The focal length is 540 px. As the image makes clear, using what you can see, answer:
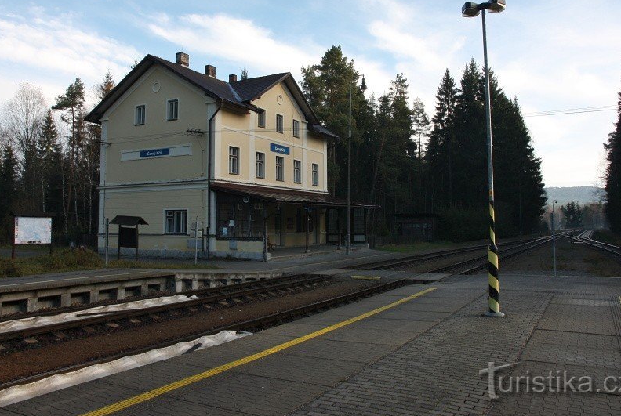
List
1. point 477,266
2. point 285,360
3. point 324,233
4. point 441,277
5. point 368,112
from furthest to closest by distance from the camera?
point 368,112, point 324,233, point 477,266, point 441,277, point 285,360

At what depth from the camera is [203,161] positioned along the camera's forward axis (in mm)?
29542

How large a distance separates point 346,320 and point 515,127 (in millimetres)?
71530

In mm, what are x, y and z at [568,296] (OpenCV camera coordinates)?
(6329, 2164, 13306)

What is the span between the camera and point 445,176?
228 feet

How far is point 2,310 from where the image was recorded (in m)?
11.6

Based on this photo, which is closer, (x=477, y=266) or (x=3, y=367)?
(x=3, y=367)

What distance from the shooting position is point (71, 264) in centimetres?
2038

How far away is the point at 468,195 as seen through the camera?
68290 millimetres

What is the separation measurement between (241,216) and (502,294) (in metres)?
18.9

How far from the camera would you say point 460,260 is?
2872 centimetres

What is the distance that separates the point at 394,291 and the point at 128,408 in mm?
10849

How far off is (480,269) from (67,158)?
41.6 metres

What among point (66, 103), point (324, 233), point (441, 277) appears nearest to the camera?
point (441, 277)

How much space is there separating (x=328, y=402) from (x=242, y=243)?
22413mm

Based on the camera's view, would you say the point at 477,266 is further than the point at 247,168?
No

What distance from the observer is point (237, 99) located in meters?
32.3

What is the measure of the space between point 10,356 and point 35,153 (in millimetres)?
50065

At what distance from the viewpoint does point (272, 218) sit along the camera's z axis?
108 feet

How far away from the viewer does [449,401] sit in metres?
5.29

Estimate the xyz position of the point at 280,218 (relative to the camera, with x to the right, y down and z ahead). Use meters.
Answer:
(-1.87, 0.67, 33.44)

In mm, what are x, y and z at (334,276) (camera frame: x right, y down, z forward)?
(857, 2461, 19389)

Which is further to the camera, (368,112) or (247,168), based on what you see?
(368,112)
